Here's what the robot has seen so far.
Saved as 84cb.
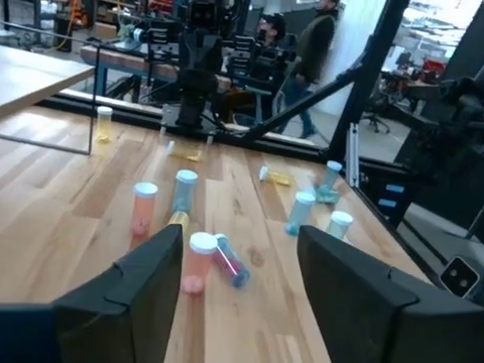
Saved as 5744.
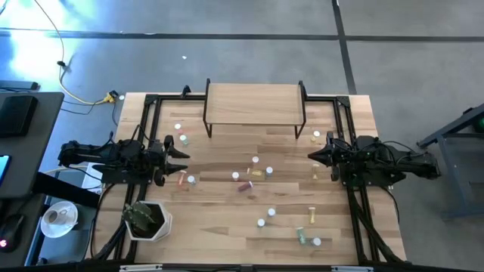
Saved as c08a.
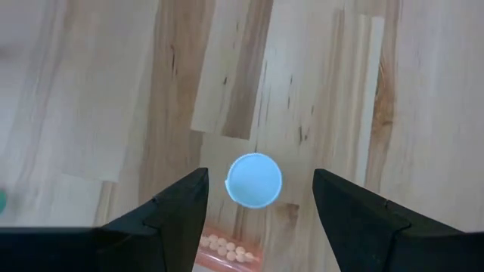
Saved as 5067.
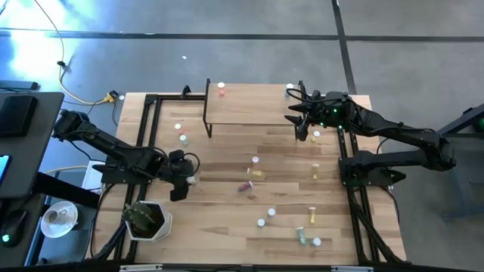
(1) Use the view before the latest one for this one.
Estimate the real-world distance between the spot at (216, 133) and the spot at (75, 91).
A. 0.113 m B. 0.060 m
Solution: A
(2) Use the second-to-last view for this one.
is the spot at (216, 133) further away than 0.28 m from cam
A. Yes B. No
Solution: B
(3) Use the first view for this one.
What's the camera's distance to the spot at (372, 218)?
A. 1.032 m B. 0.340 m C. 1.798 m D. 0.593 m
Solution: D
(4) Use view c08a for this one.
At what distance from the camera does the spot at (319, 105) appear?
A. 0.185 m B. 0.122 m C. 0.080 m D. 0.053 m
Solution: A
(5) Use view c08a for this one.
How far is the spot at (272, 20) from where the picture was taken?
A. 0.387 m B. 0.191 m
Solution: B
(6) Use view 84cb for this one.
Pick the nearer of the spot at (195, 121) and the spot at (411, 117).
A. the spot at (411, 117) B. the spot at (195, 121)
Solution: B
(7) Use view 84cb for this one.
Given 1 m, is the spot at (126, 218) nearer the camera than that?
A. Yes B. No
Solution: A
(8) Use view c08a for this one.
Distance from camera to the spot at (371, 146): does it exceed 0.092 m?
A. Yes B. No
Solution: A
